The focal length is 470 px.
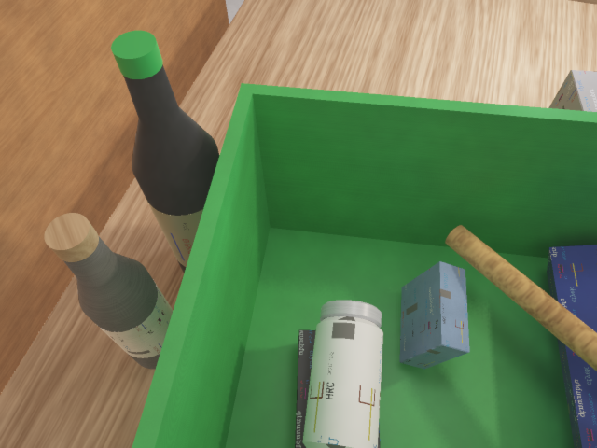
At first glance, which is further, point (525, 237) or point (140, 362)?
point (525, 237)

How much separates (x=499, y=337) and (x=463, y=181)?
179 millimetres

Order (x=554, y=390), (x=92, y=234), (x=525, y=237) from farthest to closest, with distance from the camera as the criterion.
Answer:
1. (x=525, y=237)
2. (x=554, y=390)
3. (x=92, y=234)

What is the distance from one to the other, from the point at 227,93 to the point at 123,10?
205mm

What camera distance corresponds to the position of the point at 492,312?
20.57 inches

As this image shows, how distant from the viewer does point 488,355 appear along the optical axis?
0.50m

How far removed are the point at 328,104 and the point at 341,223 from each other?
18.7 centimetres

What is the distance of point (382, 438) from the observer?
456mm

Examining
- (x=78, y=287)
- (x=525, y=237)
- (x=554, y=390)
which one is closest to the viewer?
(x=78, y=287)

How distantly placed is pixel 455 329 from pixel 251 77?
500 mm

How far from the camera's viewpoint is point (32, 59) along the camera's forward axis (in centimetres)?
57.8

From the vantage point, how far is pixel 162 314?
0.43m

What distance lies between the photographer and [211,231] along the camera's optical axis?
33.1cm

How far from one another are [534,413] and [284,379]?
251mm

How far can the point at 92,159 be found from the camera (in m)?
0.74

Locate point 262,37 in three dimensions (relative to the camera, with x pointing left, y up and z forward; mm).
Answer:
(61, 315, 795)

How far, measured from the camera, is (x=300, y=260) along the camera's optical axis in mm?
562

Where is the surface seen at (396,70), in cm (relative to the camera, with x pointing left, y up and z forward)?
(-15.6, 24.3, 74.4)

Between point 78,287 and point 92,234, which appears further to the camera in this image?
point 78,287

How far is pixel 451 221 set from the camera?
1.713 feet

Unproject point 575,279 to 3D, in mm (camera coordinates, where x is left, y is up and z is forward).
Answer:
(-281, -56, 477)

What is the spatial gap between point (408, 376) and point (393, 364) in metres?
0.02

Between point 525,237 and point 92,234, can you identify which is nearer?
point 92,234
